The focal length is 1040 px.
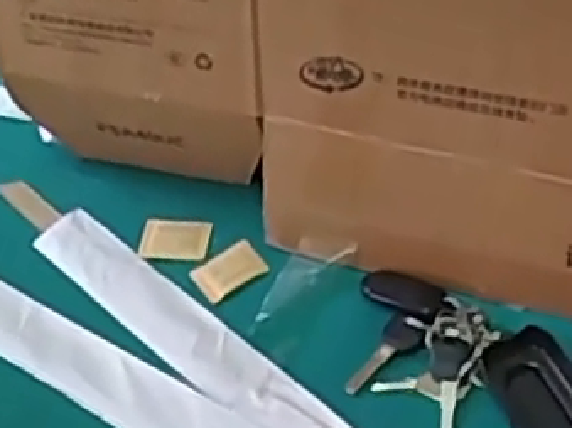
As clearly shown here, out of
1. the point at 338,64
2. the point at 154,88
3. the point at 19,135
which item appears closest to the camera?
the point at 338,64

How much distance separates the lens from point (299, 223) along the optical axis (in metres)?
0.756

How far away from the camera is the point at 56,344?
2.445ft

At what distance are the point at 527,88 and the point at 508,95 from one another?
1.3 centimetres

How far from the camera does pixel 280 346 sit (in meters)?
0.722

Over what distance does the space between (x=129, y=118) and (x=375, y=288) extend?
0.227 metres

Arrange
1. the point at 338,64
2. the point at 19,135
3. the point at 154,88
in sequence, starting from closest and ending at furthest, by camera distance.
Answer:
the point at 338,64
the point at 154,88
the point at 19,135

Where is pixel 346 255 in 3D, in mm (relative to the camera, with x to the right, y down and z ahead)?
(44, 29, 750)

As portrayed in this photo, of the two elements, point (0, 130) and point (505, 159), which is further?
point (0, 130)

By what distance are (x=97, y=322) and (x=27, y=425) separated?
0.086 m

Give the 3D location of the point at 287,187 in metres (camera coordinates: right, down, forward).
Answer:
(0.001, -0.019, 0.745)

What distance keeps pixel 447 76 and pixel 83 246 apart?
12.55 inches

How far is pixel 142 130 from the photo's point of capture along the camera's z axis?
791 millimetres

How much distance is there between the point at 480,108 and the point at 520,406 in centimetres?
19.1

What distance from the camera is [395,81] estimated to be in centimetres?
66.2

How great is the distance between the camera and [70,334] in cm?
74.9

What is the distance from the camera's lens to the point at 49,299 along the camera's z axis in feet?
2.553

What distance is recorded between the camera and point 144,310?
75.1cm

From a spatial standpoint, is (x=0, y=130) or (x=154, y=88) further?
(x=0, y=130)

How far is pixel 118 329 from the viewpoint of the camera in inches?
29.49

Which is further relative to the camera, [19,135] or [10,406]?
[19,135]

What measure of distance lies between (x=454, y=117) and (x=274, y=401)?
21.8 centimetres

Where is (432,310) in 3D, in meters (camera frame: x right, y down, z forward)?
(0.100, 0.065, 0.707)
